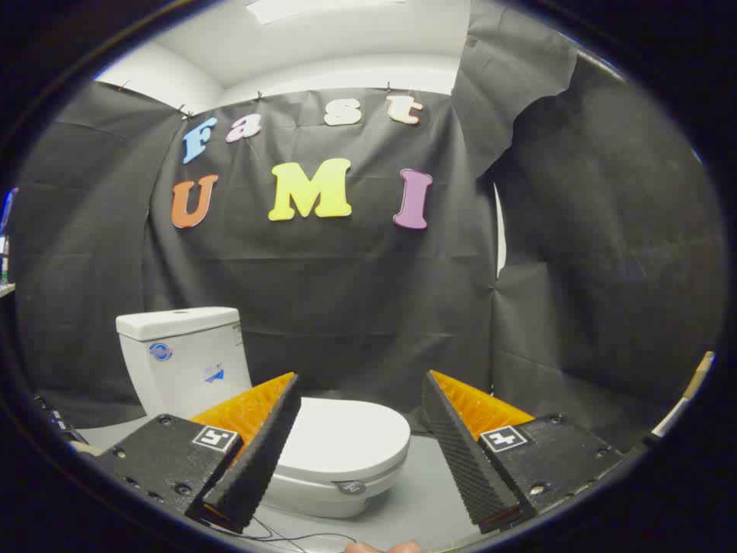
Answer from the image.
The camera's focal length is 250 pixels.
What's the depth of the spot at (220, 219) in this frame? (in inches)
42.6
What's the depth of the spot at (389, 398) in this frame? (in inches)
44.6
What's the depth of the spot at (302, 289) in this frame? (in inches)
44.3
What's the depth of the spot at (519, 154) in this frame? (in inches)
24.4
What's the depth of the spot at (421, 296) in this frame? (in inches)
43.6
